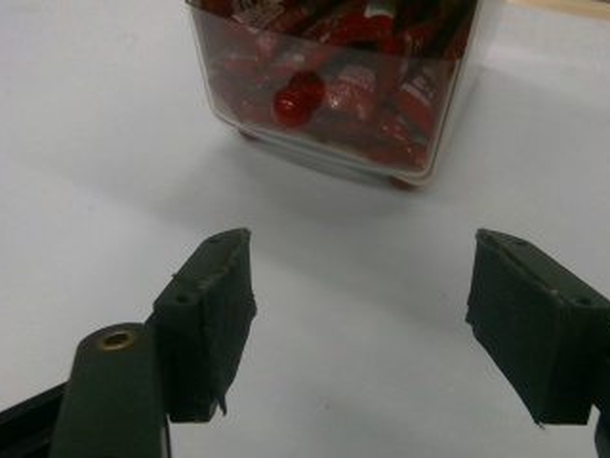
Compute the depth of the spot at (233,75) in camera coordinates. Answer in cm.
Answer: 19.7 cm
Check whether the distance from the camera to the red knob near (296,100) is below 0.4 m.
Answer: Yes
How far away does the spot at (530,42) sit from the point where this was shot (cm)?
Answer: 30.7 cm
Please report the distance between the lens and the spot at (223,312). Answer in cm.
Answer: 7.8 cm
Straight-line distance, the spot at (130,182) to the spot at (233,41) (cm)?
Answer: 9.5 cm
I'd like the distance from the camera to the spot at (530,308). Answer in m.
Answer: 0.074 m
